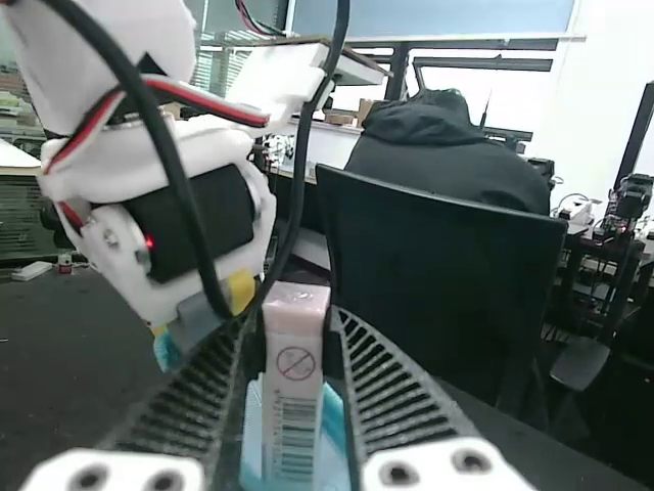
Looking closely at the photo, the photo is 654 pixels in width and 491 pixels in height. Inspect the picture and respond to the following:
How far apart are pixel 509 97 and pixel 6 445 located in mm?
2524

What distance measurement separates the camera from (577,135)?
2.167m

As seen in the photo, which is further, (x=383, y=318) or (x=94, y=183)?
(x=383, y=318)

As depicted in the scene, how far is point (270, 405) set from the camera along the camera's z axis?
13.5cm

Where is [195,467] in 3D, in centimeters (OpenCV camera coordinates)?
(-2.2, 3.5, 7.4)

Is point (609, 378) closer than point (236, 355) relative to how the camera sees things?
No

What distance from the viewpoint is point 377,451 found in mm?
80

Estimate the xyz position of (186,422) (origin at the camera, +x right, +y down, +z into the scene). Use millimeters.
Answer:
(-28, 33, 86)

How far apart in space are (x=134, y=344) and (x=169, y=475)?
39.7 cm

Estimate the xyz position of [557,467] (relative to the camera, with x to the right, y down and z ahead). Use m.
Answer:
(0.179, 0.180, 0.374)

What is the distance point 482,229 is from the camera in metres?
0.649

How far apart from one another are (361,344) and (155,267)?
0.246 ft

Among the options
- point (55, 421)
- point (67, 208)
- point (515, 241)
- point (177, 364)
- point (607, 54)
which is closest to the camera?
point (177, 364)

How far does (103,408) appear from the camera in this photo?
0.346 m

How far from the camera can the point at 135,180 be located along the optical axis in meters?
0.138

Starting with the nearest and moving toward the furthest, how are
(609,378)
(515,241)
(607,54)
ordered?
(515,241), (609,378), (607,54)

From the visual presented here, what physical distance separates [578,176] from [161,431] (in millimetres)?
2418

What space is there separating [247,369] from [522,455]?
0.350 metres

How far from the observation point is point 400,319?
78.3 centimetres

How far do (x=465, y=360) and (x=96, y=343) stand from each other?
537mm

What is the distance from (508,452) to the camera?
1.254 ft

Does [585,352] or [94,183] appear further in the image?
[585,352]

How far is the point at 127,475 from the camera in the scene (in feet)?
0.231
